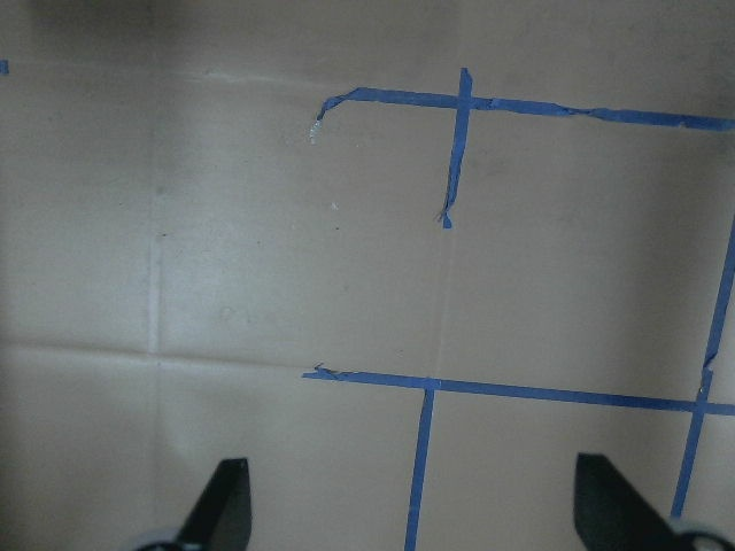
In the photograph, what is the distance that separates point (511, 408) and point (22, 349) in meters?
0.442

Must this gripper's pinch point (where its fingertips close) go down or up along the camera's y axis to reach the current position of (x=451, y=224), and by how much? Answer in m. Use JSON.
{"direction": "up", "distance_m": 0.101}

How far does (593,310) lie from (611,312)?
0.016 m

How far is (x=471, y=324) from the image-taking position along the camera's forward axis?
464 mm

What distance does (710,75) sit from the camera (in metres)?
0.422

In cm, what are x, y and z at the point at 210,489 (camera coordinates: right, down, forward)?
(-3.8, 5.1, 12.7)

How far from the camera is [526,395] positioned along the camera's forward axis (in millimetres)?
474

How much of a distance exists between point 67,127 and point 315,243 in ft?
0.743

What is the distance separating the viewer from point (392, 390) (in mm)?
477

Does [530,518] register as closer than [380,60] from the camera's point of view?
No

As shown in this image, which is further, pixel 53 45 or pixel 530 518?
pixel 530 518

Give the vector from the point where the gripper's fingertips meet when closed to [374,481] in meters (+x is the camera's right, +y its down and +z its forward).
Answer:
(-0.007, 0.133, 0.334)

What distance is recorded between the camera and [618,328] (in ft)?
1.514

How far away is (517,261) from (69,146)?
1.273ft

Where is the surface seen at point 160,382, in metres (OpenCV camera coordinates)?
(-0.189, 0.097, 0.481)

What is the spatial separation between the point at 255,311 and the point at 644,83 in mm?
371

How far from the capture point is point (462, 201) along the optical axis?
0.445m

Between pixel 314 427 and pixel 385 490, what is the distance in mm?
90

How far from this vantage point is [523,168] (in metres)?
0.439

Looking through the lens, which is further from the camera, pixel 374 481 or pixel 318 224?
pixel 374 481

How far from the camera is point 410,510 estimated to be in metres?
0.498

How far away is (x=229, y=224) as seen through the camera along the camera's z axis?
45.3 centimetres

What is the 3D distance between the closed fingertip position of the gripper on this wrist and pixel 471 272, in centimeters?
31.1

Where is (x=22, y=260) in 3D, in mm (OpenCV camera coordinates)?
(-303, -14, 464)

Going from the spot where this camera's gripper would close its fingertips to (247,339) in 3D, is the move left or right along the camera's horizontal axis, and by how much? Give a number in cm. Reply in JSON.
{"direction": "left", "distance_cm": 12.0}
